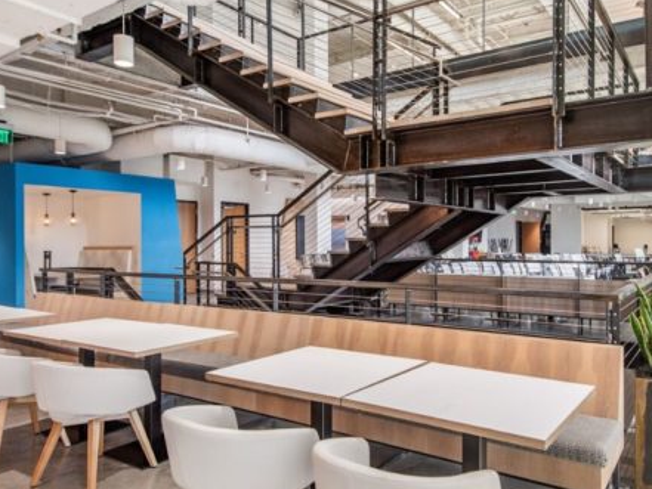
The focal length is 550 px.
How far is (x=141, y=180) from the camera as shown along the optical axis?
1050 centimetres

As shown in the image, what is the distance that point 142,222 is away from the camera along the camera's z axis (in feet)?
34.6

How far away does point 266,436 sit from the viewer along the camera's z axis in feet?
6.90

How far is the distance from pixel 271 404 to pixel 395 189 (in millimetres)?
1948

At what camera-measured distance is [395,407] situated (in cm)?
216

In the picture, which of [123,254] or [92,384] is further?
[123,254]

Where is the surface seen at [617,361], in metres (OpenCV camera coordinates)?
(1.55, 0.62, 2.90)

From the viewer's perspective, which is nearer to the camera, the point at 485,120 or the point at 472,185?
the point at 485,120

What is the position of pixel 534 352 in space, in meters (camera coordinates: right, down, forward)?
(1.20, 0.62, 3.16)

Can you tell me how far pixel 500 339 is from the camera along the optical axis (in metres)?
3.29

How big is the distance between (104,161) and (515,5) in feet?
25.6

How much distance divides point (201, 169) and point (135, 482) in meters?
10.7

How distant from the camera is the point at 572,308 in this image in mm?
7697

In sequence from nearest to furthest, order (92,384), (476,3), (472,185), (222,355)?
1. (92,384)
2. (222,355)
3. (472,185)
4. (476,3)

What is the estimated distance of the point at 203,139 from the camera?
864cm

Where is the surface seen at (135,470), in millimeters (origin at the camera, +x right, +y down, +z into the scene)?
(-1177, 1397, 3452)

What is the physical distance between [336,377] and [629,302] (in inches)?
99.4

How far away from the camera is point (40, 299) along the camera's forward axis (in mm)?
6279

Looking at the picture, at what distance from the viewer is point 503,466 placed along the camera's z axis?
3008mm

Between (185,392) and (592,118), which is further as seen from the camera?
(185,392)

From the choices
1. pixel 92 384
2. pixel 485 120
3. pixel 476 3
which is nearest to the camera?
pixel 92 384

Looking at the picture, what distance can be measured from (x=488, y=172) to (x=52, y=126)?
633cm

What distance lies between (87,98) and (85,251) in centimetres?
413
